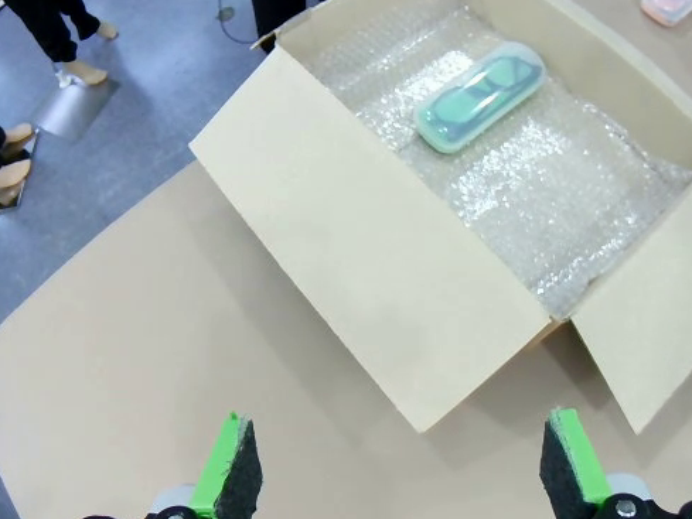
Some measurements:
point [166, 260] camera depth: 19.5 inches
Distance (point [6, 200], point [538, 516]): 78.1 inches
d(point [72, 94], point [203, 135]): 70.0 inches
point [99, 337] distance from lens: 18.6 inches
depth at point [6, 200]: 64.8 inches
